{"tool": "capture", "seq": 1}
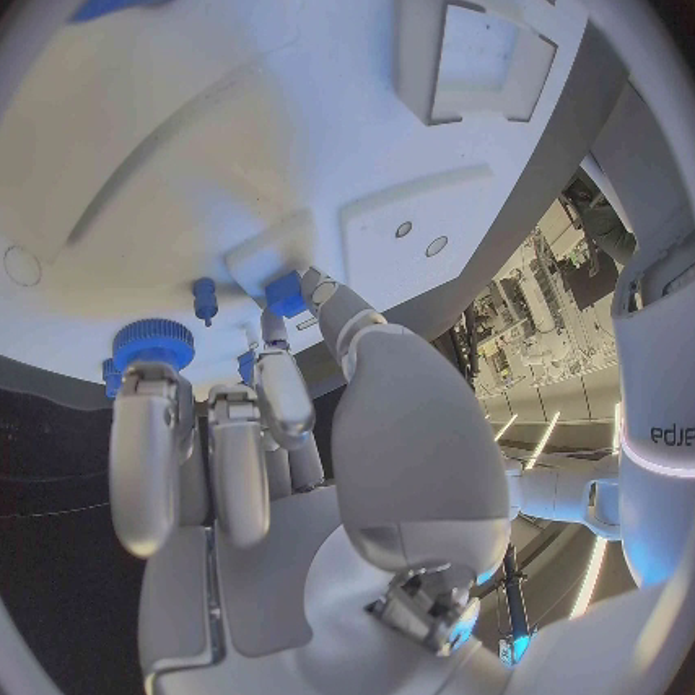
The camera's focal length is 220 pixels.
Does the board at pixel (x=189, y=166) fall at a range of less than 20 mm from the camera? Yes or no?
no
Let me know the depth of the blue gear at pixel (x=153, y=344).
106 mm
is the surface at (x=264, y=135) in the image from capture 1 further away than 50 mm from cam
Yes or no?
yes
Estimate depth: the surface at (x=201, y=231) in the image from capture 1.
83 mm
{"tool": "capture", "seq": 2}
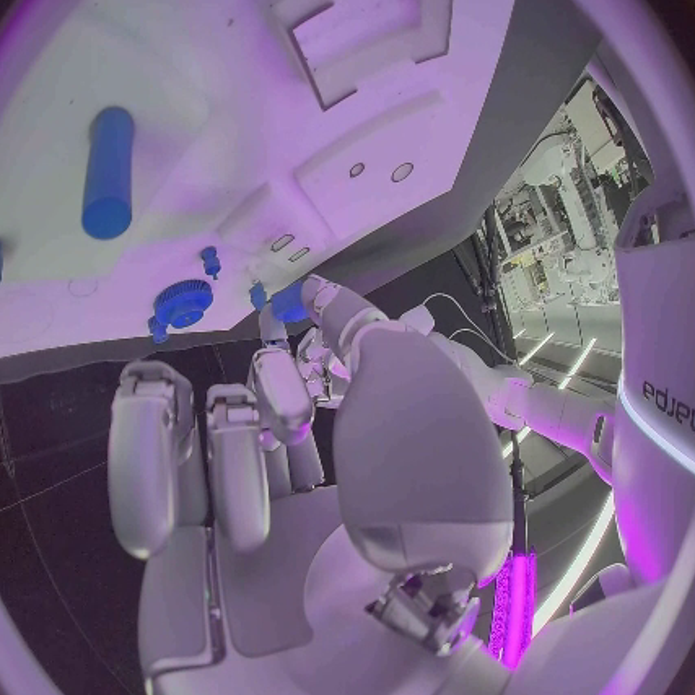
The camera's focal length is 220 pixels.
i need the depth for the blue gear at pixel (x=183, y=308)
169 mm
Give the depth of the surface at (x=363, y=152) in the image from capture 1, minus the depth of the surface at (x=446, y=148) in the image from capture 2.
-72 mm
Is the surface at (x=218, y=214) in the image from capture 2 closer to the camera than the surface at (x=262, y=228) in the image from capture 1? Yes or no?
no
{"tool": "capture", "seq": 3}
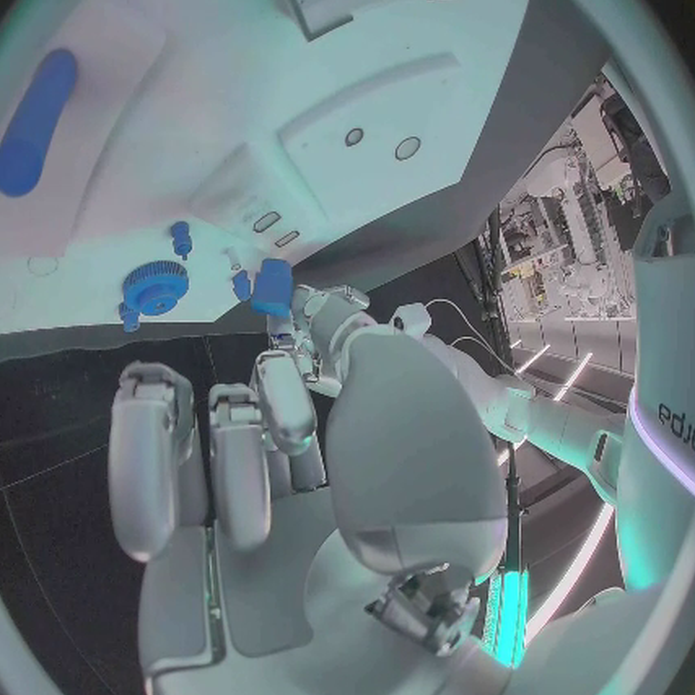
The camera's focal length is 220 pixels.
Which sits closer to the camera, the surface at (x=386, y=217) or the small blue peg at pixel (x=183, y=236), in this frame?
the small blue peg at pixel (x=183, y=236)
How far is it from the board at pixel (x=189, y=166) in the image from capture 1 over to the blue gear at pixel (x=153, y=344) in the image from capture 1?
98 mm
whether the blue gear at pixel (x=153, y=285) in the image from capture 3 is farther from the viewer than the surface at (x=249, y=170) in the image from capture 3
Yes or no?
yes
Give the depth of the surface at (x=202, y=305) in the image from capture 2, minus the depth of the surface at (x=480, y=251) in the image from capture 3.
-450 mm
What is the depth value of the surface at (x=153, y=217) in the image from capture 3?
95 mm
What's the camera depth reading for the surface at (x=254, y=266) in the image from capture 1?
109 mm
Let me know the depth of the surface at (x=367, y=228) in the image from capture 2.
261 mm
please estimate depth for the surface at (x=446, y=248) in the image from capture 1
182 mm
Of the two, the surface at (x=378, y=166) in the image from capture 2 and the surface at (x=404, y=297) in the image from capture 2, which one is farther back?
the surface at (x=404, y=297) in the image from capture 2
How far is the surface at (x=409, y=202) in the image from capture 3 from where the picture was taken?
236 mm
